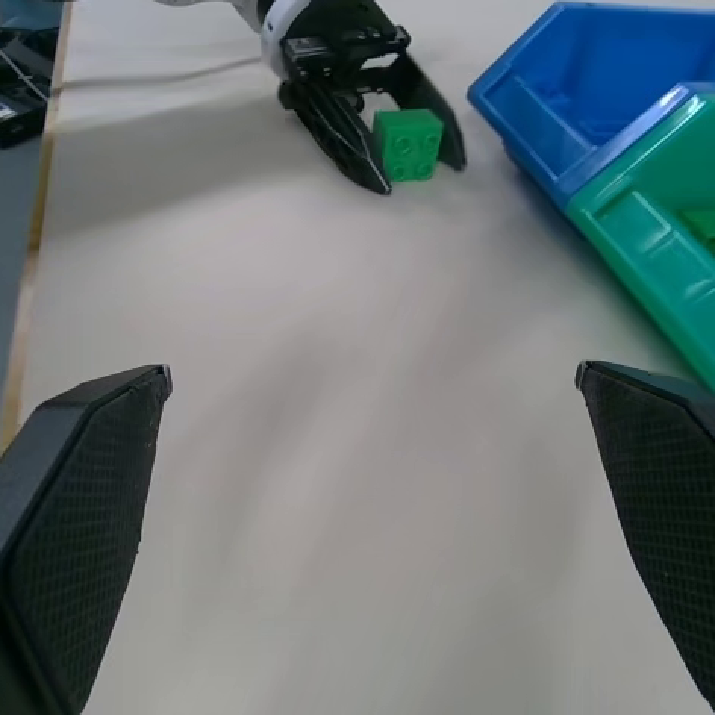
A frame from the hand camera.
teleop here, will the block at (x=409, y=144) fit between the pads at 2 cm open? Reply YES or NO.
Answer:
NO
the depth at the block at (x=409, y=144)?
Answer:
0.302 m
